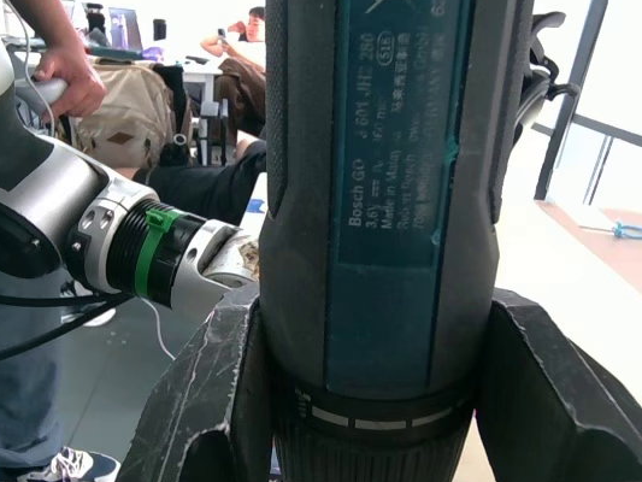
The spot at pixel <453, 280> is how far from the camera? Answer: Around 6.5 centimeters.
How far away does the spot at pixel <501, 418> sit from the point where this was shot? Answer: Around 7.2 centimeters.
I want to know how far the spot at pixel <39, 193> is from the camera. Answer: Around 24.1 centimeters.
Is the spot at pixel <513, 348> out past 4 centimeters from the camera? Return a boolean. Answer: True
